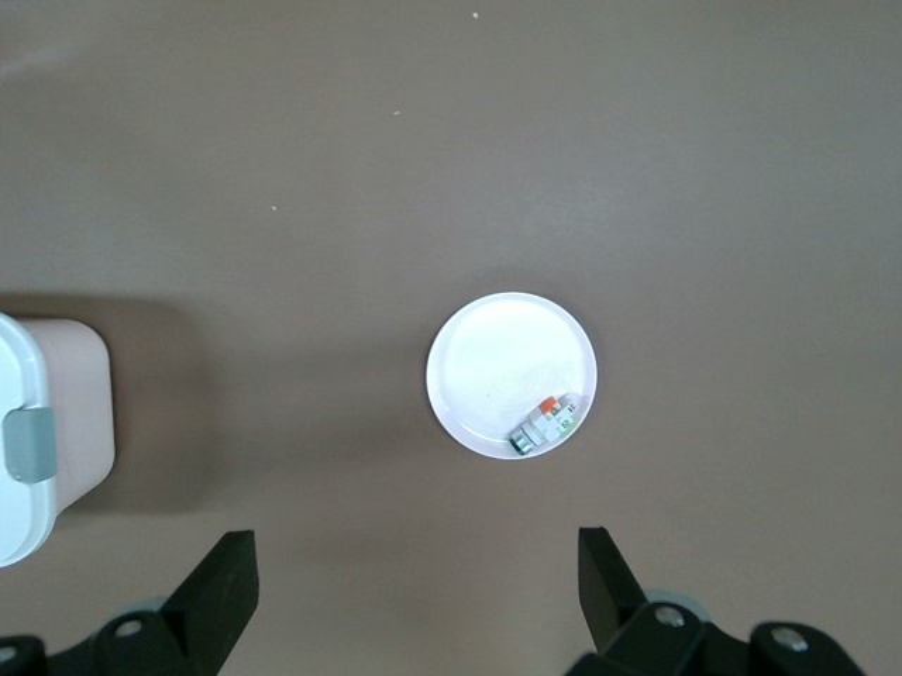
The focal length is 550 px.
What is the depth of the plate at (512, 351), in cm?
60.5
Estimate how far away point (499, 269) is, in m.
0.596
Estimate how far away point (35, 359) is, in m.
0.473
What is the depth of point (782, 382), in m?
0.605
